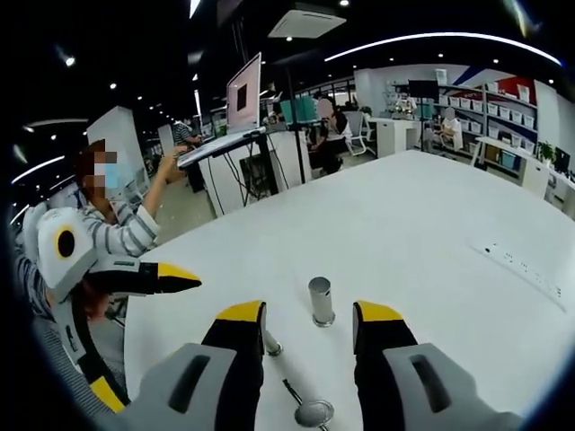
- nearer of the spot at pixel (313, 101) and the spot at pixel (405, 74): The spot at pixel (313, 101)
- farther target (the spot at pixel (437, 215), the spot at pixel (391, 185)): The spot at pixel (391, 185)
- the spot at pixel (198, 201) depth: 2695 mm
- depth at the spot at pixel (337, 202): 416 mm
